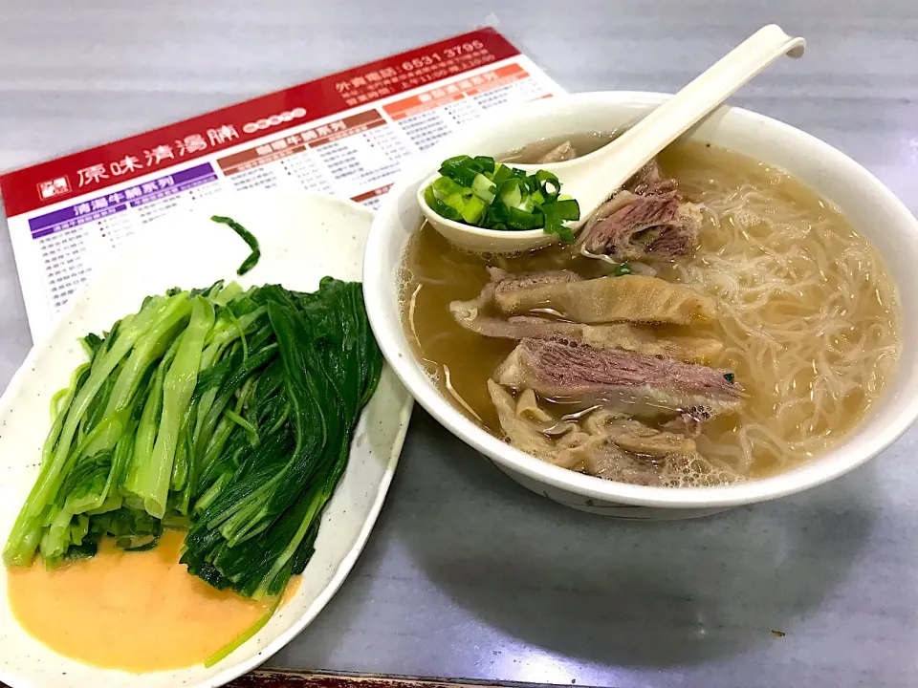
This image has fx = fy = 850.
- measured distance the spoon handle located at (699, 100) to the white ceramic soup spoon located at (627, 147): 2.7 cm
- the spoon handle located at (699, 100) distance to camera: 26.2 cm
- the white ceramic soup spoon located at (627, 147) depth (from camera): 26.0 cm
